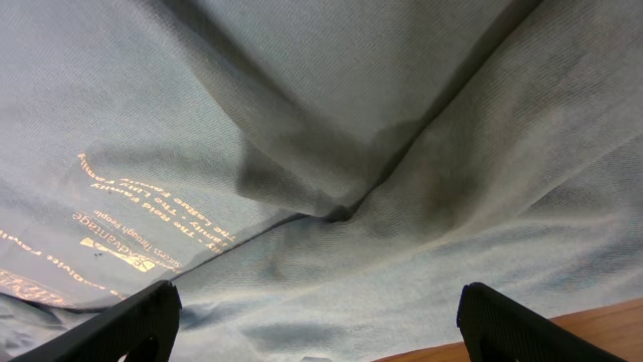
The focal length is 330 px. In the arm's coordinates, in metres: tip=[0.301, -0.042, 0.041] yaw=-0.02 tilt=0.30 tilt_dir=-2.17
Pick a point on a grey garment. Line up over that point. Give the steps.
Grey garment: pixel (398, 139)
Where the gripper would land: (334, 217)
Offset right in the picture ~ 0.019 m
Offset up in the picture ~ 0.026 m
Picture right, in the arm's axes = (cos(yaw), sin(yaw)) = (cos(-0.02), sin(-0.02)) = (1.000, -0.020)
Picture up, in the arm's axes = (-sin(yaw), cos(yaw)) = (0.020, 1.000)
Move = offset right * picture right + offset up * picture up = 0.019 * (1.000, -0.020) + 0.026 * (0.020, 1.000) = (0.020, 0.026) m
Target = tip + move = (0.301, -0.042) + (0.020, 0.026) = (0.321, -0.016) m
Distance to move = sqrt(0.020**2 + 0.026**2) = 0.033 m
Lined up before moving (within 0.02 m)? 0.033 >= 0.02, so no
